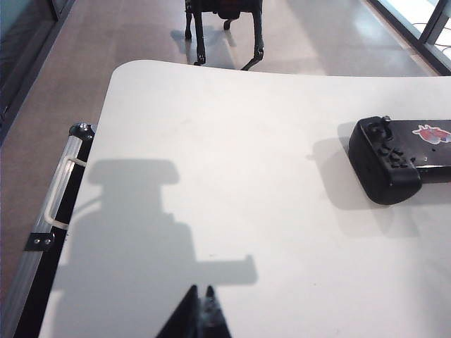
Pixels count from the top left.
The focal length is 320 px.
The approach depth from the fingertips to the red cartoon sticker is about 29.1cm.
Taken left-right from the claw, the red cartoon sticker is located 24.7cm right.
